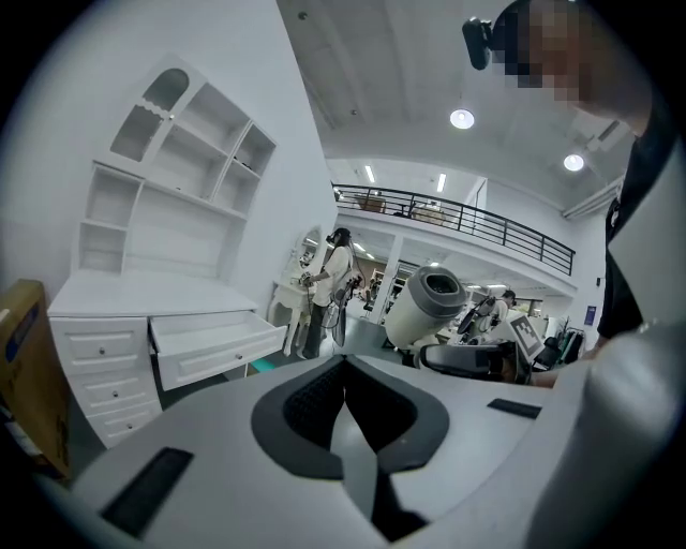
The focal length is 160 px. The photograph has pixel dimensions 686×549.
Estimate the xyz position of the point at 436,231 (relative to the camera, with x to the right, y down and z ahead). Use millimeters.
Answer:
(2408, -1128, 3712)

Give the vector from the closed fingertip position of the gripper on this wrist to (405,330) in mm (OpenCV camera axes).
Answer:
(71, 17, 80)

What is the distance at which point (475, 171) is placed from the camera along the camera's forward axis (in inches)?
139.42

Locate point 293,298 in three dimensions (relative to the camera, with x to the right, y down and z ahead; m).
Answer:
(-0.537, 0.257, 1.717)

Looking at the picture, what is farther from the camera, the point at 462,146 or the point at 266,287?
the point at 462,146

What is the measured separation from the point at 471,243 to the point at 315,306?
4070 millimetres

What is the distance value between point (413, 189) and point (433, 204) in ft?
4.957

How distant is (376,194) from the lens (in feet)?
15.308

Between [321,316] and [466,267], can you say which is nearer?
[321,316]

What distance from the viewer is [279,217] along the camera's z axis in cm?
158.5

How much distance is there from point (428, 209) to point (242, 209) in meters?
4.665

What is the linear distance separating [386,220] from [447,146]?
3060mm

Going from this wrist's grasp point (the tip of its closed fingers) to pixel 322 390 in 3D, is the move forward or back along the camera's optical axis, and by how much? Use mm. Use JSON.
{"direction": "back", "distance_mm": 30}

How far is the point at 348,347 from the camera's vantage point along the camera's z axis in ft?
7.897

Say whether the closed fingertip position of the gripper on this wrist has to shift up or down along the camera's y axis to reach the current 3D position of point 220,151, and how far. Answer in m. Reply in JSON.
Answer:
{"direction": "up", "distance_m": 0.796}

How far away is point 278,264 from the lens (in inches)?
70.58

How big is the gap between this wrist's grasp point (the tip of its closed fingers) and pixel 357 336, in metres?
3.133

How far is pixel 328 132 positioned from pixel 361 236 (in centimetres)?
380.6

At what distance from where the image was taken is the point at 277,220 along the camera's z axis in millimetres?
1574

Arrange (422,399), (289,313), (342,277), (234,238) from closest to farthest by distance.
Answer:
(422,399), (234,238), (342,277), (289,313)

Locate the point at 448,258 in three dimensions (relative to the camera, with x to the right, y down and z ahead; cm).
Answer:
(314.1, -48.1, 427.5)

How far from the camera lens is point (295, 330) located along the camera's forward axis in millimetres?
1873

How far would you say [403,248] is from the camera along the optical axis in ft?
15.146

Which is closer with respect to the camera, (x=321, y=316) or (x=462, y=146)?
(x=321, y=316)

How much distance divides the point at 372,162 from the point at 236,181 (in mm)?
5461

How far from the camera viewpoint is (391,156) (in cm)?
425.1

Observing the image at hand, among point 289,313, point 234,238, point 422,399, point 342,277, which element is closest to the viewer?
point 422,399
